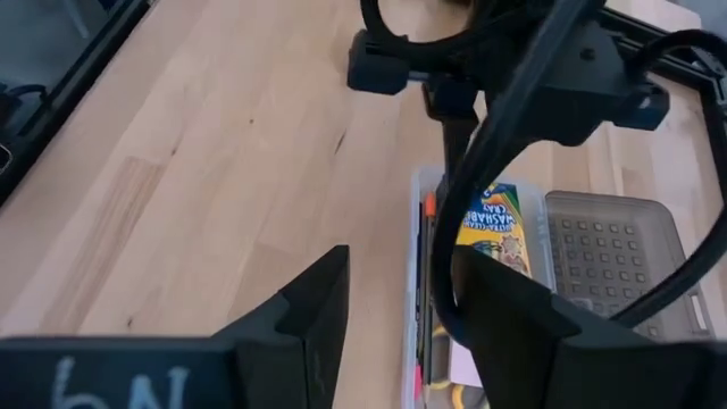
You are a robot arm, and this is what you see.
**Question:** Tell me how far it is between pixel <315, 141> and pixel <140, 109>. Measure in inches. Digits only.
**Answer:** 6.5

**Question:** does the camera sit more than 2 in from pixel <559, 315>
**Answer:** yes

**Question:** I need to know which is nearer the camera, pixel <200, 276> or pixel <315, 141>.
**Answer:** pixel <200, 276>

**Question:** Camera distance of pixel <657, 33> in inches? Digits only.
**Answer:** 21.5

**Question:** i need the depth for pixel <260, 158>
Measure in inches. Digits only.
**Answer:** 13.7

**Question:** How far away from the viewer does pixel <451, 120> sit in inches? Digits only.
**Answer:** 8.8

